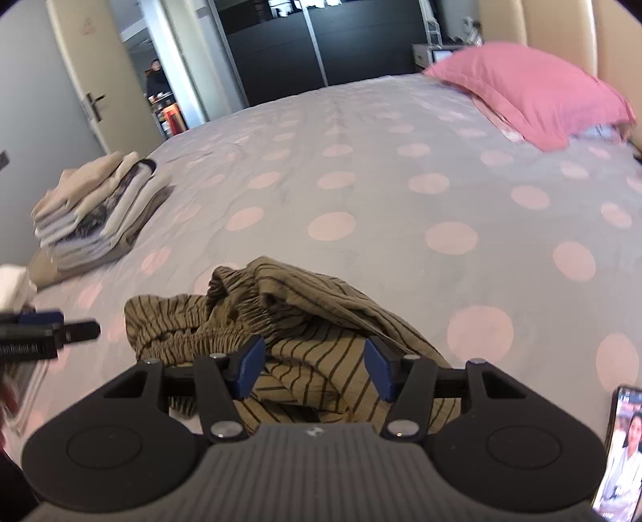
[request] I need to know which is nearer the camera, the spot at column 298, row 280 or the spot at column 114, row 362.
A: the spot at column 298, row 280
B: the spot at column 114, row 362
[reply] A
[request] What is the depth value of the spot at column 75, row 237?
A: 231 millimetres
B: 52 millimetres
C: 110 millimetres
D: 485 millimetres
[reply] D
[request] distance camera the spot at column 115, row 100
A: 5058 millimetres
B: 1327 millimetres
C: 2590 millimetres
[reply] B
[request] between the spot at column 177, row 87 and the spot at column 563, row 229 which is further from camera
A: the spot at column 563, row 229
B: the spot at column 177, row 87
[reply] B
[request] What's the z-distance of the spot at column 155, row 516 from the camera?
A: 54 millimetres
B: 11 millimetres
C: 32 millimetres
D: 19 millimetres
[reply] C
